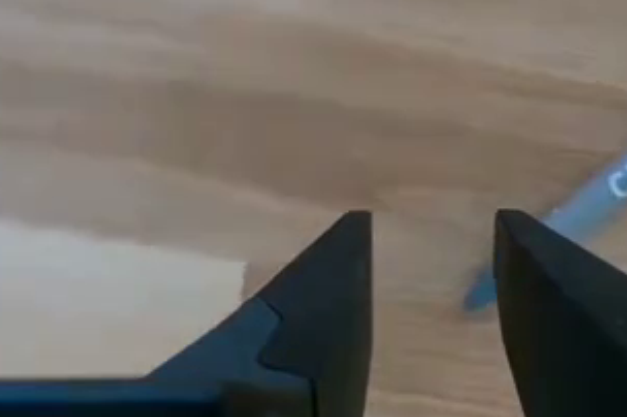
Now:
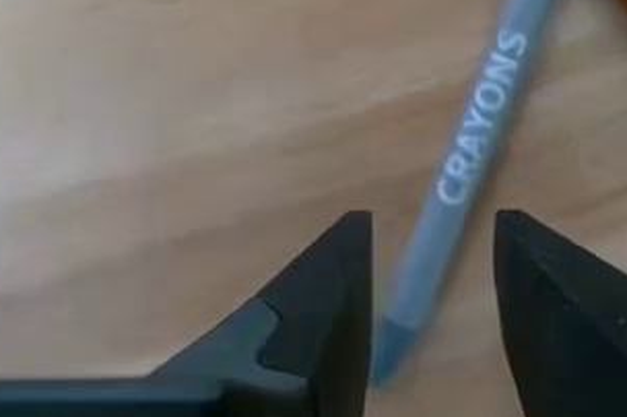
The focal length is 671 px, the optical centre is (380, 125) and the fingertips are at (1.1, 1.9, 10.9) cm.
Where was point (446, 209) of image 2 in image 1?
[611, 197]
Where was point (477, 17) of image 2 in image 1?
out of view
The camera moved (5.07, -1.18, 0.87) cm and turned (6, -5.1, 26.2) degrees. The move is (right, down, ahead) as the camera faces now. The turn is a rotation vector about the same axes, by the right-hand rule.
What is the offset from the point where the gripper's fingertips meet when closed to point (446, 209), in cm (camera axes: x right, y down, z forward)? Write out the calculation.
Same point in image 1: (611, 197)
Lens distortion: small
Corrected for the turn = (611, 197) rotated by (-6, 5.1, -26.2) degrees = (705, 141)
Parallax in x = 705 - 446 = 259 px
Pixels from centre = 705 - 380 = 325 px
Depth = (focal length * move right - pixels from centre * move ahead) / parallax = (671 * 5.07 - 325 * 0.87) / 259 = (3401.97 - 282.75) / 259 = 3119.22 / 259 = 12.0 cm
Right of the camera = (x - centre x) * depth / focal length = (446 - 380) * 12.0 / 671 = 1.2 cm
Down from the camera = (y - centre y) * depth / focal length = (209 - 125) * 12.0 / 671 = 1.5 cm
Offset = (right, down, depth) - fingertips = (1.2, 1.5, 12.0) - (1.1, 1.9, 10.9) = (0.1, -0.4, 1.1) cm
If I closed now, would that point be between the fingertips? maybe
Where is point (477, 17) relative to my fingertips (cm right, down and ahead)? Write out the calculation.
Same point in image 1: out of view, so can't triangulate
Depth by eye ≈ 12.2 cm
Right of the camera = (x - centre x) * depth / focal length = (477 - 380) * 12.2 / 671 = 1.8 cm
Down from the camera = (y - centre y) * depth / focal length = (17 - 125) * 12.2 / 671 = -2.0 cm
Offset = (right, down, depth) - fingertips = (1.8, -2.0, 12.2) - (1.1, 1.9, 10.9) = (0.7, -3.9, 1.3) cm
If I closed now, would that point be between the fingertips? no
